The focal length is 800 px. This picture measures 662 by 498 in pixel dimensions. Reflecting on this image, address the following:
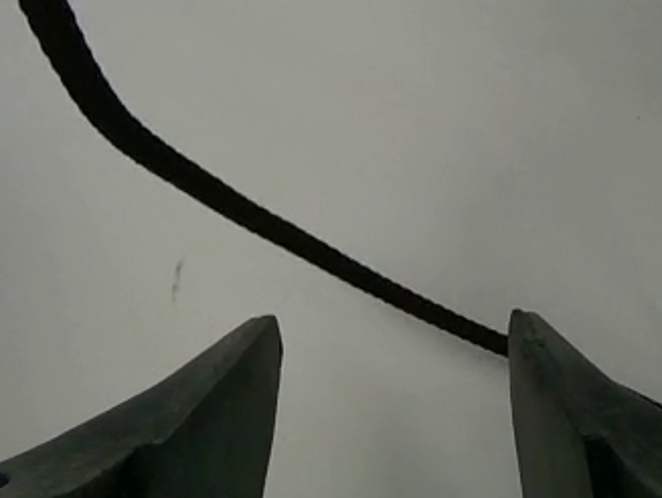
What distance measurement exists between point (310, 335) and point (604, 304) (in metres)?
0.087

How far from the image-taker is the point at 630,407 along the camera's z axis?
9.5 centimetres

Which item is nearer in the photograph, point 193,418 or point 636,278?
point 193,418

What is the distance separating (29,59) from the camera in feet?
1.055

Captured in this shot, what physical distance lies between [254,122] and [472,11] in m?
0.078

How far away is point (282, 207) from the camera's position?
245mm

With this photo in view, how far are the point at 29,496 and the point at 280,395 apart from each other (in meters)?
0.169

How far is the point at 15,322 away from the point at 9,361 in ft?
0.048

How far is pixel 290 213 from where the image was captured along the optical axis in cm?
24.3

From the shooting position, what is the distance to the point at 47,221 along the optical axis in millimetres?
307

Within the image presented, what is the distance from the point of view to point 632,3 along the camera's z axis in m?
0.188

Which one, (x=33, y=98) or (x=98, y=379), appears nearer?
(x=98, y=379)

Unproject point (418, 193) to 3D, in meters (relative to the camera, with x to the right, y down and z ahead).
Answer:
(0.024, -0.015, 0.219)

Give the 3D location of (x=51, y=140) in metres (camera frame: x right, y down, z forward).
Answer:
(-0.103, -0.041, 0.309)

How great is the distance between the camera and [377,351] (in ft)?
0.729

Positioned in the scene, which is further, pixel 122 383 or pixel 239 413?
pixel 122 383

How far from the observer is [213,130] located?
264 mm

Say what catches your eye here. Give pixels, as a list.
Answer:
- cable [73, 63]
